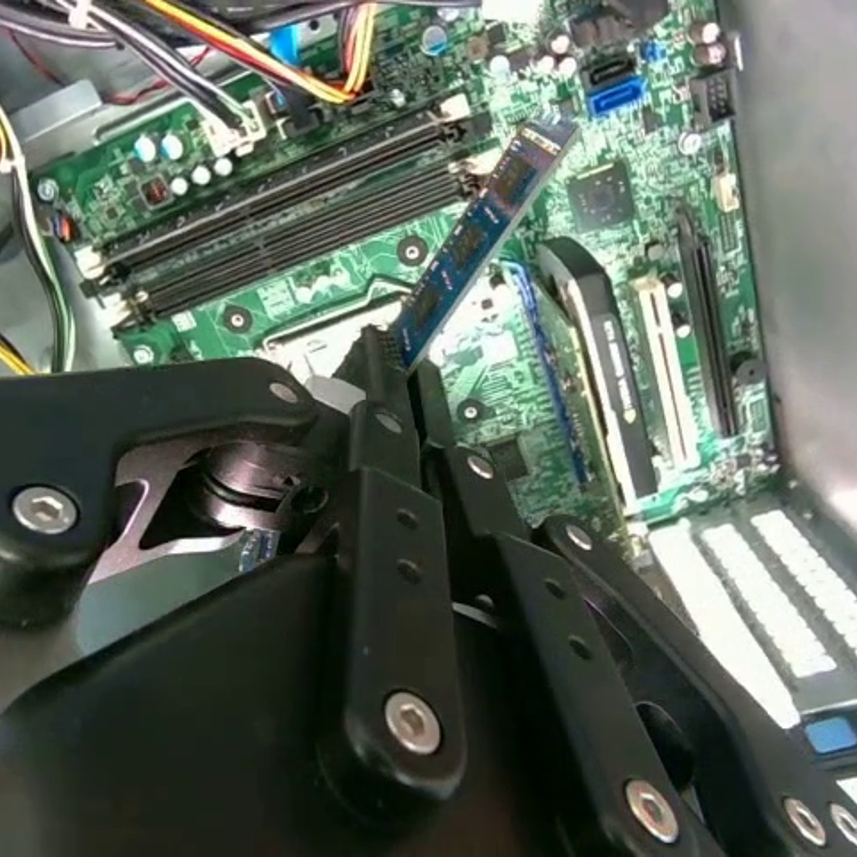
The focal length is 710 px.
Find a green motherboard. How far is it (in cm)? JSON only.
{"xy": [650, 168], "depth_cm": 25.5}
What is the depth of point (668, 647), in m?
0.102
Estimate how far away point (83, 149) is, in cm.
26.3
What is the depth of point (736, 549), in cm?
30.3
